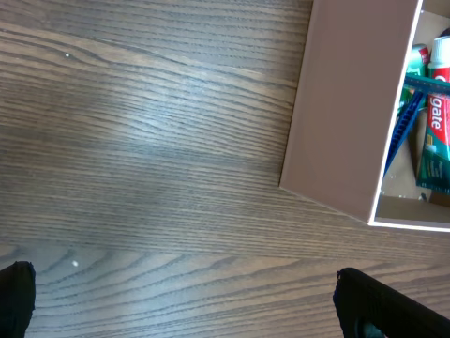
Q1. Teleop check — nudging the hand 14 centimetres forward, would it still be short of the toothpaste tube seen at (437, 175)? Yes or no?
A1. Yes

Q2. Teleop check — nudging the hand 20 centimetres forward, would it still be short of the box seen at (365, 32)? Yes or no?
A2. No

Q3. Give the two-axis move, ignoring depth, that centers the gripper on the box seen at (365, 32). Tell me briefly.
A3. Translate 11.7 centimetres right and 6.6 centimetres up.

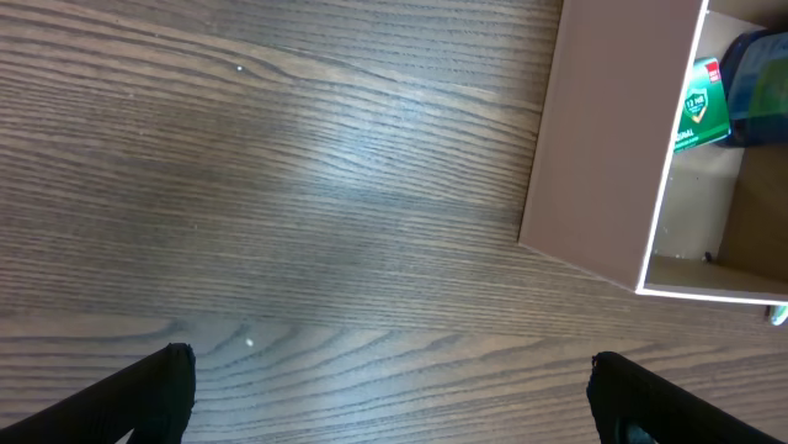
Q4. Teleop check — nudging the hand 30 centimetres forward, would it still be short of the green soap box seen at (704, 123)? Yes or no?
A4. No

Q5. Give the two-axis move, ignoring depth, that centers the gripper on the green soap box seen at (704, 123). Tell me briefly.
A5. Translate 20.6 centimetres right and 1.6 centimetres up.

